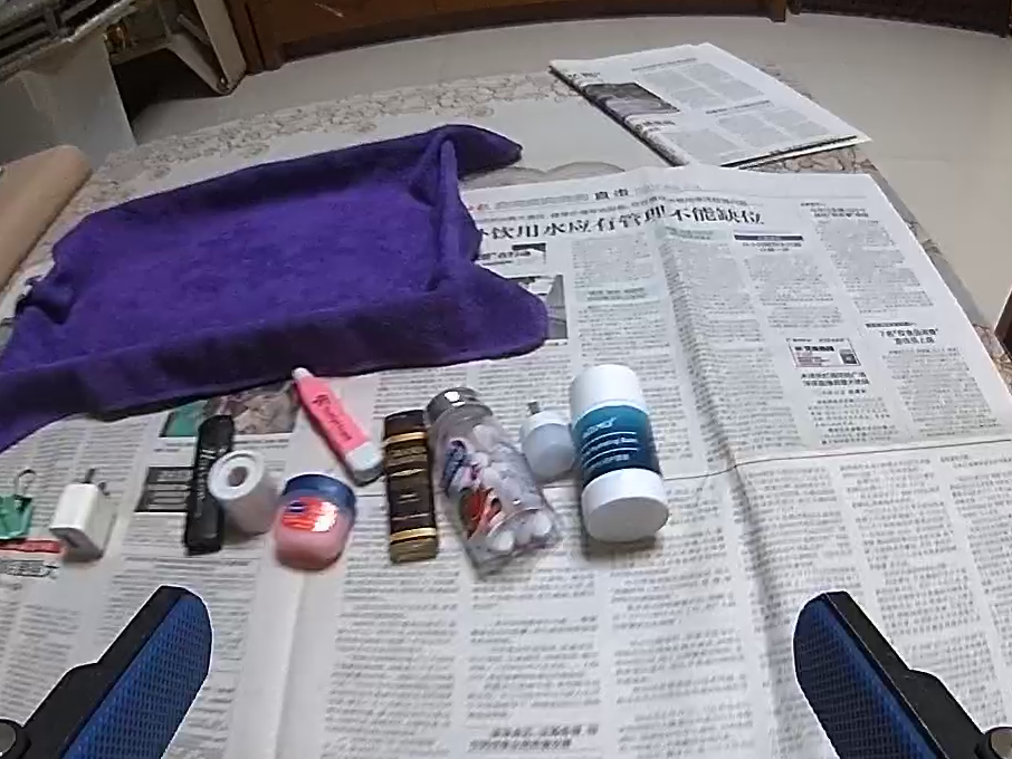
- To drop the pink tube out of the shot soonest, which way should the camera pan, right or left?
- Right
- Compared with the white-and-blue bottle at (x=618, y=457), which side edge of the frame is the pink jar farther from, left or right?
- Right
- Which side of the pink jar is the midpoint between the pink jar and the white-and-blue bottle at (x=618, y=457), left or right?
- Right
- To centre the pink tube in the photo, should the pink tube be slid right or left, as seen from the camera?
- Right
